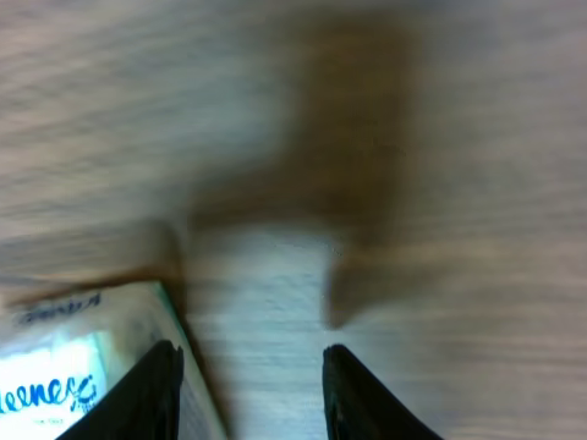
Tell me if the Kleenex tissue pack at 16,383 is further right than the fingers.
No.
